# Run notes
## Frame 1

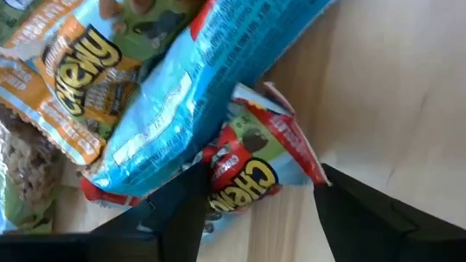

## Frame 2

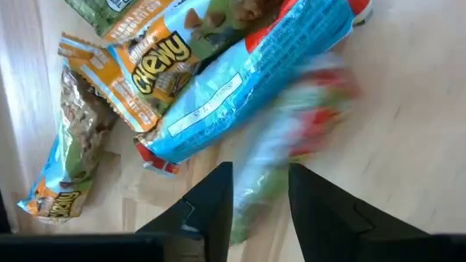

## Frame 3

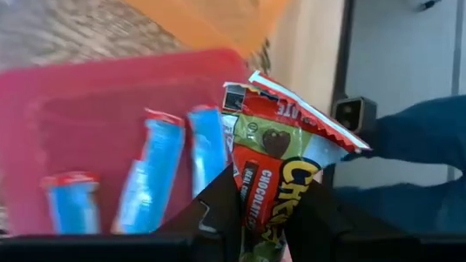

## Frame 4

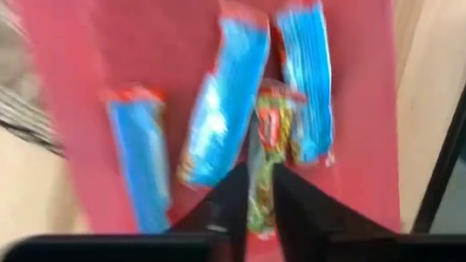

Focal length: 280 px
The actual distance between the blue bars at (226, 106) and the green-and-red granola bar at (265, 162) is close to 0.049 meters.
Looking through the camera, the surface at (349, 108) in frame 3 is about 0.339 meters away.
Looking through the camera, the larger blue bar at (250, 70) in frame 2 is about 0.114 meters away.
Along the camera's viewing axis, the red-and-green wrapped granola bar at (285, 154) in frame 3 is 0.075 meters out.
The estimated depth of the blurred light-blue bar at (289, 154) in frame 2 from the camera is 0.130 meters.
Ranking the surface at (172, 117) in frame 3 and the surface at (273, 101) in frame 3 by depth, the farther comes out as the surface at (172, 117) in frame 3.
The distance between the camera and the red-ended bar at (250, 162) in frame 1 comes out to 0.089 meters.
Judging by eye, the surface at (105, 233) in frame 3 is 0.251 meters from the camera.
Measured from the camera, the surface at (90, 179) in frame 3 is 0.241 meters away.
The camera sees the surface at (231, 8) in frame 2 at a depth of 0.107 meters.
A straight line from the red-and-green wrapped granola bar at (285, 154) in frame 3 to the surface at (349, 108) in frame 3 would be 0.295 meters long.
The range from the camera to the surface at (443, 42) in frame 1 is 0.087 meters.
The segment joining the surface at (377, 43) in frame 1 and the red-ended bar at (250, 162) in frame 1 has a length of 0.057 meters.
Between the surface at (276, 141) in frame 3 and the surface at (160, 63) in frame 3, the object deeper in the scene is the surface at (160, 63) in frame 3.
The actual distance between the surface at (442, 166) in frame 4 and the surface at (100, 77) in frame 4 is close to 0.305 meters.
